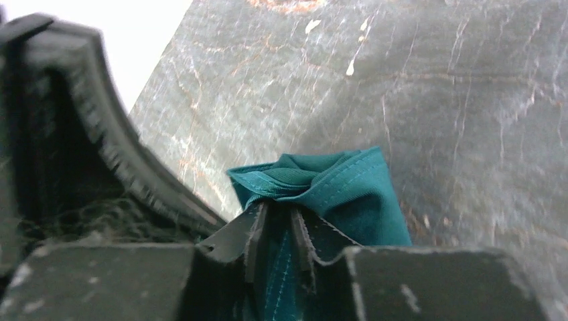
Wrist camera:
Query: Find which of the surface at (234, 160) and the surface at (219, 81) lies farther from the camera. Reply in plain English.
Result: The surface at (219, 81) is further away.
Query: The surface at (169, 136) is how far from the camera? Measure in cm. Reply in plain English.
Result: Depth: 27.5 centimetres.
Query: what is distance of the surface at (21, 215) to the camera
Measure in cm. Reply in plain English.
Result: Around 6.1 centimetres.
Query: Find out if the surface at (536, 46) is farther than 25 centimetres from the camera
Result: no
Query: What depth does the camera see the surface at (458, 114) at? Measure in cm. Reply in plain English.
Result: Maybe 11.4 centimetres.
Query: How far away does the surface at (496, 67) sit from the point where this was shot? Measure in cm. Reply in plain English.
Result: Around 10.9 centimetres.
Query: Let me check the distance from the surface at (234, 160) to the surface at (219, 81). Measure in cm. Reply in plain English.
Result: Around 7.6 centimetres, point to point.
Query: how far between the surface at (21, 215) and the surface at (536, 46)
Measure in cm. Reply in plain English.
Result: They're about 16.0 centimetres apart.
